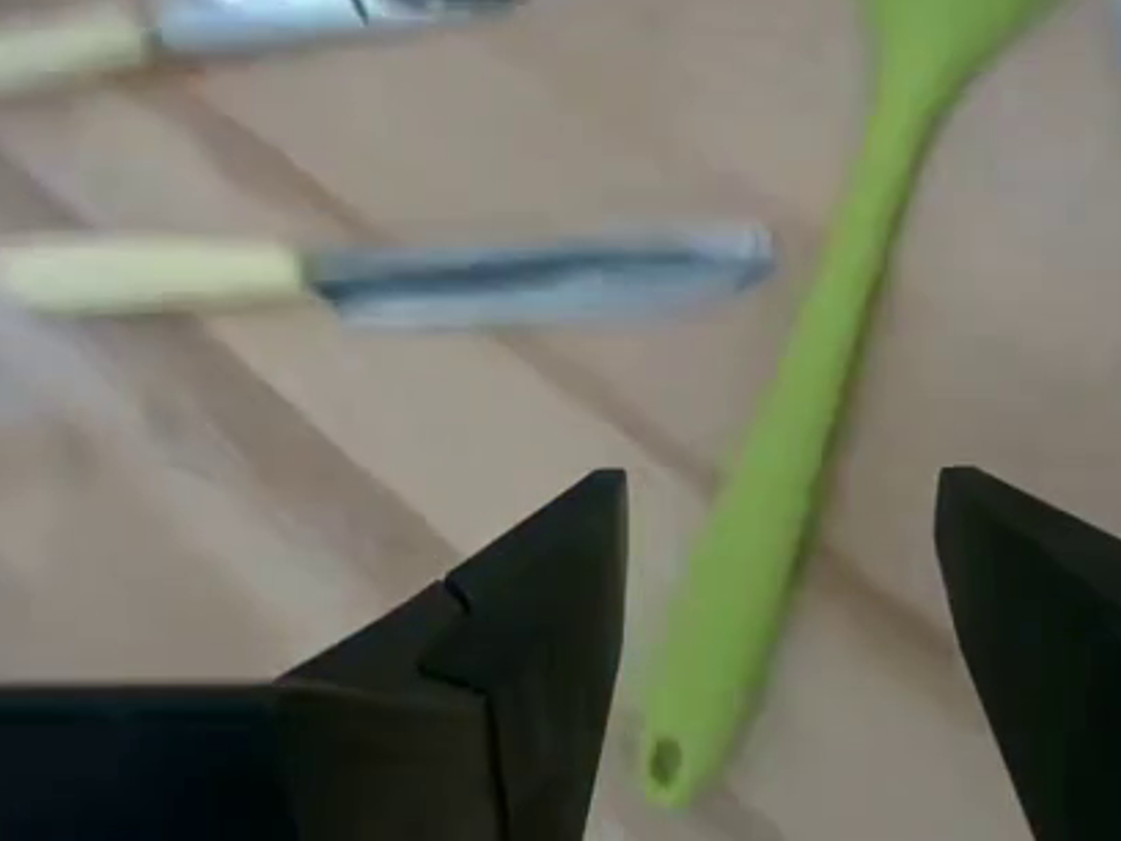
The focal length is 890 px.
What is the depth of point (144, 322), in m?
0.221
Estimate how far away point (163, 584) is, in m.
0.215
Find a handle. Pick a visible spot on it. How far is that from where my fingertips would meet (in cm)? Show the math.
Where the fingertips would meet: pixel (779, 505), depth ≈ 10.9 cm
Handle: pixel (81, 276), depth ≈ 22.3 cm
Forward = object depth - fingertip depth = 22.3 - 10.9 = 11.4 cm
Right of the fingertips ≈ -16.6 cm
Down from the fingertips ≈ -3.8 cm
Straight-line distance = √(forward² + right² + down²) = √(11.4² + (-16.6)² + (-3.8)²) = 20.5 cm
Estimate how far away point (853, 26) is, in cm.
15.9
